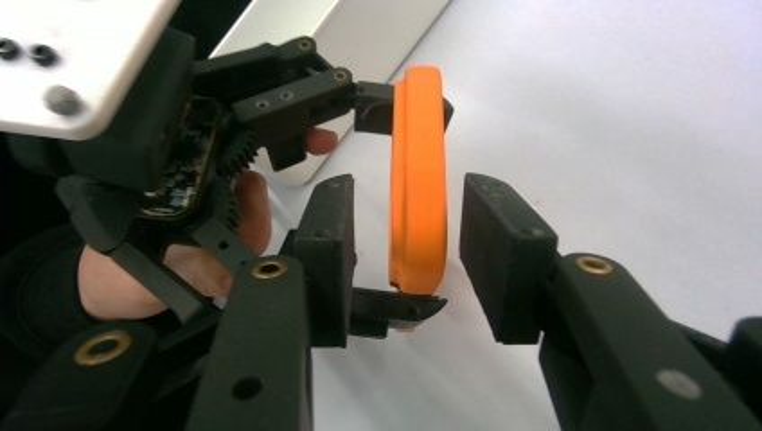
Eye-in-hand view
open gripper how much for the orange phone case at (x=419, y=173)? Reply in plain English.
Edge to edge, the orange phone case at (x=419, y=173) spans 16 mm.
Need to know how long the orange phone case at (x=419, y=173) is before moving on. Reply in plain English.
The maximum extent of the orange phone case at (x=419, y=173) is roughly 74 mm.
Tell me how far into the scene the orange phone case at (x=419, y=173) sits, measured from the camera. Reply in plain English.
The orange phone case at (x=419, y=173) lies at roughly 114 mm from the camera.
